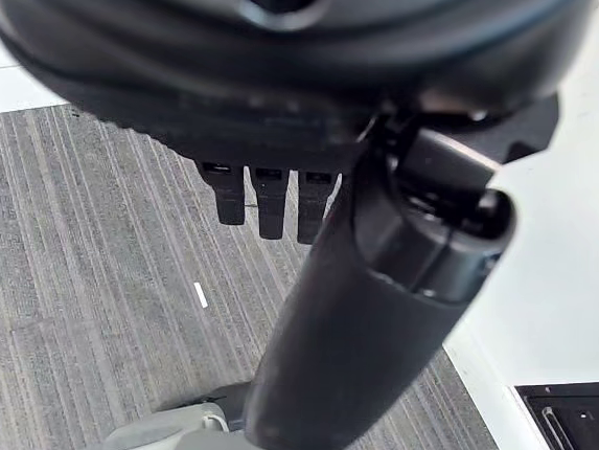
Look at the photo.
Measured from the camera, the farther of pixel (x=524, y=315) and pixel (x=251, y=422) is pixel (x=524, y=315).
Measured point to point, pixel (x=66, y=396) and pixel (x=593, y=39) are 84.8cm apart.
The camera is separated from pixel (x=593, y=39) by 32.3cm.
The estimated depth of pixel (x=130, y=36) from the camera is 4.8cm.
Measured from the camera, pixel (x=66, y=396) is 50.8cm away.
